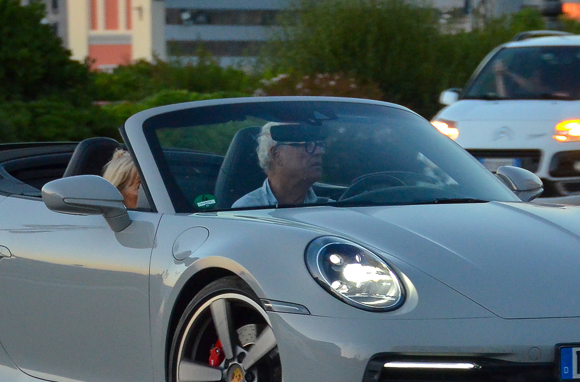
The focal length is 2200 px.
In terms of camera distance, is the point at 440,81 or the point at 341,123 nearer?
the point at 341,123

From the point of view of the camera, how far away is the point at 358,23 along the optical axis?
123 feet

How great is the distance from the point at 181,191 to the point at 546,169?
11734 mm

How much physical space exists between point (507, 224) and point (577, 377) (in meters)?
0.81

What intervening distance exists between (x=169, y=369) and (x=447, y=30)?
31910 millimetres

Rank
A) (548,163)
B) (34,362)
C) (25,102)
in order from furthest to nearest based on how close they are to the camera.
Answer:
(25,102) → (548,163) → (34,362)

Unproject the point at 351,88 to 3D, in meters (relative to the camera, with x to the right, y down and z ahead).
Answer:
(0.93, -1.56, 33.72)

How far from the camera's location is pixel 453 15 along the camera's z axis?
4043 cm

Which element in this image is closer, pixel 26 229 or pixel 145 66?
pixel 26 229

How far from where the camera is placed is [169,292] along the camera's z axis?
23.1 ft

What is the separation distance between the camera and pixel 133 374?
23.7ft

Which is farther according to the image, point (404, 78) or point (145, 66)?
point (145, 66)

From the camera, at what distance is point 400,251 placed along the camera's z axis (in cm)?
675

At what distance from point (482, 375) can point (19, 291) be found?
1967 millimetres

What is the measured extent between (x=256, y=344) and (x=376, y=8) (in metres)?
31.0

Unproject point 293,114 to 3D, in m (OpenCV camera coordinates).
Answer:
(0.01, -0.27, 7.71)

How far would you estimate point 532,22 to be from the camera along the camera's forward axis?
135ft

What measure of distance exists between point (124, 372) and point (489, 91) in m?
13.2

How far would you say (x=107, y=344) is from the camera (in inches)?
289

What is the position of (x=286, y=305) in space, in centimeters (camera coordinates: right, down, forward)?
(-1, 35, 663)

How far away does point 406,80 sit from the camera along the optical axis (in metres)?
36.8

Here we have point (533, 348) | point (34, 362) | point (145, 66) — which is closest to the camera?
point (533, 348)

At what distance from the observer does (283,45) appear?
39310 millimetres
